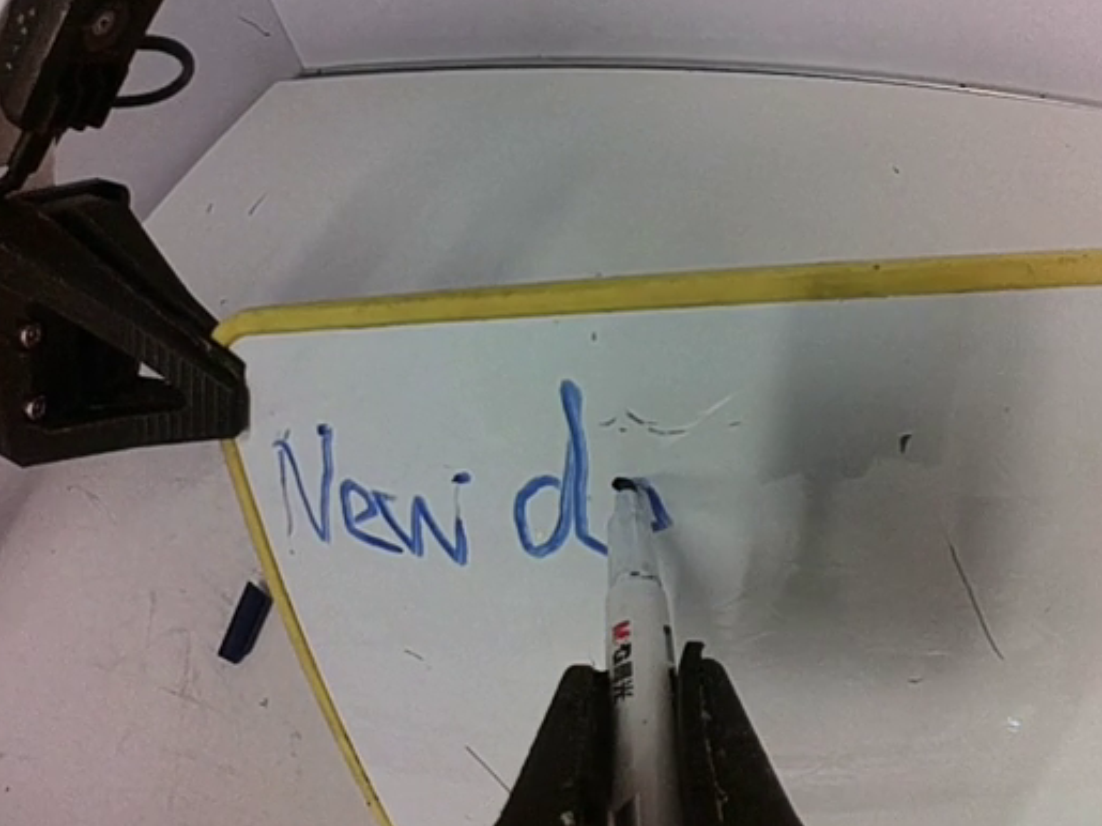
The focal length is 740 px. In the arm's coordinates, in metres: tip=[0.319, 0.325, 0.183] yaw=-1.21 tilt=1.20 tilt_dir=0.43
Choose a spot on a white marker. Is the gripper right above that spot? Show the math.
White marker: at (638, 606)
Where the gripper would land: (746, 805)
Offset right in the image ≈ -0.003 m
Offset up in the image ≈ 0.016 m
Image right, in the arm's axes = (cos(yaw), sin(yaw)) = (cos(-1.21), sin(-1.21)) = (0.353, -0.936)
Image up, in the arm's axes = (-sin(yaw), cos(yaw)) = (0.936, 0.353)
Move = offset right × image right + offset up × image up = -0.003 × (0.353, -0.936) + 0.016 × (0.936, 0.353) = (0.014, 0.008) m
Goal = tip + move = (0.319, 0.325) + (0.014, 0.008) = (0.333, 0.333) m
Length of the move = √(0.014² + 0.008²) = 0.016 m
Lined up (within 0.02 m)? 0.016 < 0.02, so yes
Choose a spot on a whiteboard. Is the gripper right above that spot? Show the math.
Whiteboard: at (1000, 546)
Where the gripper would land: (746, 805)
Offset right in the image ≈ 0.063 m
Offset up in the image ≈ 0.029 m
Image right, in the arm's axes = (cos(yaw), sin(yaw)) = (cos(-1.21), sin(-1.21)) = (0.353, -0.936)
Image up, in the arm's axes = (-sin(yaw), cos(yaw)) = (0.936, 0.353)
Move = offset right × image right + offset up × image up = 0.063 × (0.353, -0.936) + 0.029 × (0.936, 0.353) = (0.049, -0.049) m
Goal = tip + move = (0.319, 0.325) + (0.049, -0.049) = (0.368, 0.276) m
Length of the move = √(0.049² + (-0.049)²) = 0.069 m
Lined up (within 0.02 m)? 0.069 ≥ 0.02, so no
